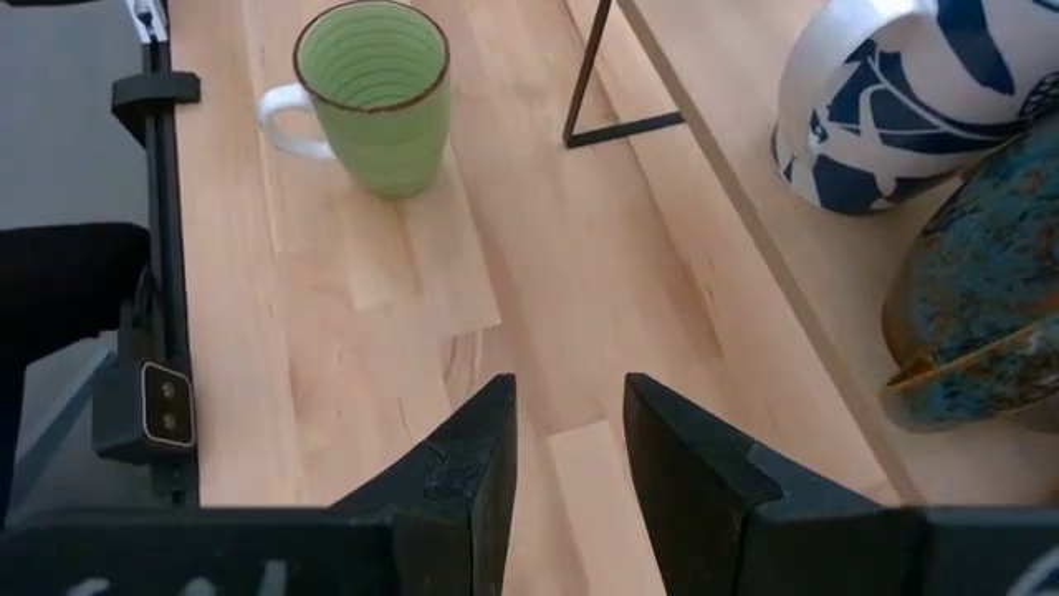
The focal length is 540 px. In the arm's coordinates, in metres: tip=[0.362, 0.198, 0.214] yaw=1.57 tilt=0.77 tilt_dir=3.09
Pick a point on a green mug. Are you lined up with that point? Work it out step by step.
Green mug: at (373, 90)
Spot straight below the gripper: (521, 487)
Error right in the image ≈ -0.105 m
Error up in the image ≈ 0.246 m
Image right, in the arm's axes = (cos(yaw), sin(yaw)) = (cos(1.57), sin(1.57)) = (0.001, 1.000)
Image up, in the arm's axes = (-sin(yaw), cos(yaw)) = (-1.000, 0.001)
Move = error right × image right + error up × image up = -0.105 × (0.001, 1.000) + 0.246 × (-1.000, 0.001) = (-0.246, -0.105) m
Target = tip + move = (0.362, 0.198) + (-0.246, -0.105) = (0.116, 0.093) m
Length of the move = √((-0.246)² + (-0.105)²) = 0.267 m
Lined up (within 0.02 m)? 0.267 ≥ 0.02, so no
